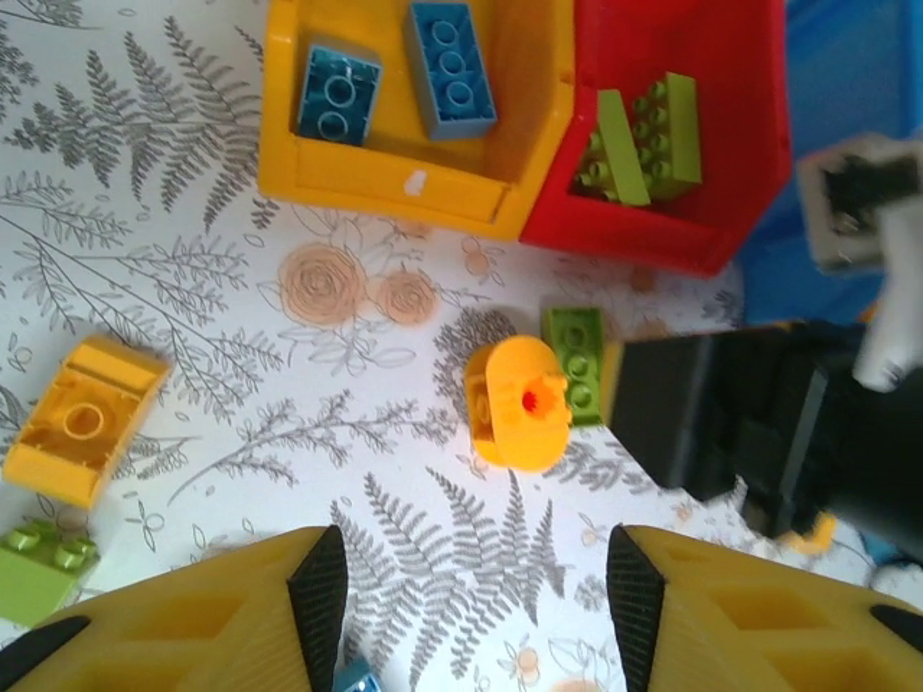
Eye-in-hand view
Query: After a 90-degree counterclockwise rotation of the image, is the orange lego near (x=65, y=453) positioned above or below the blue lego near (x=443, y=54)?
Result: Below.
Query: If a robot that mixes up left and right were told to grab the one on the left in this view, which of the orange lego near (x=65, y=453) or the blue lego near (x=443, y=54) would it grab?
Result: The blue lego.
